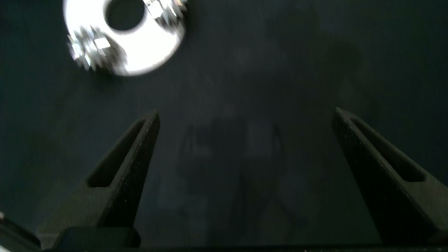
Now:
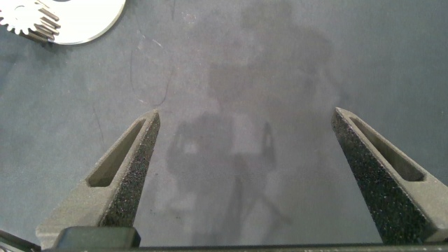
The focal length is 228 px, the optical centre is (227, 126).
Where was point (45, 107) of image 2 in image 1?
[96, 131]
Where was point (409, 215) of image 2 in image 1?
on the gripper
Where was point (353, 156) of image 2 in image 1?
on the gripper
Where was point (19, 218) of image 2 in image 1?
hidden
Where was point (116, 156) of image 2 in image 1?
on the gripper
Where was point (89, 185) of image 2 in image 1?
on the gripper
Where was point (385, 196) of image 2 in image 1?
on the gripper
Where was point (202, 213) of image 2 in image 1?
out of view
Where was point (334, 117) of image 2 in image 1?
on the gripper
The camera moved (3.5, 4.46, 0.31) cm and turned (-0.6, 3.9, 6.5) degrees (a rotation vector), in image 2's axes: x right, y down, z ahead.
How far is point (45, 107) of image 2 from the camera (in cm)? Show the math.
In image 1: (96, 131)
Lens distortion: small
Corrected for the turn = (96, 131) rotated by (0.6, -3.9, -6.5) degrees = (76, 145)
Parallax in y = 145 − 107 = 38 px
Pixels from centre = 145 − 126 = 19 px
Depth = (focal length × move down − pixels from centre × move ahead) ÷ parallax = (228 × 4.46 − 19 × 0.31) ÷ 38 = (1016.88 − 5.89) ÷ 38 = 1010.99 ÷ 38 = 26.6 cm
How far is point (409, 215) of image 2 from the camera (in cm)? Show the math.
In image 1: it moves with the camera, so can't triangulate
Depth ≈ 7.2 cm
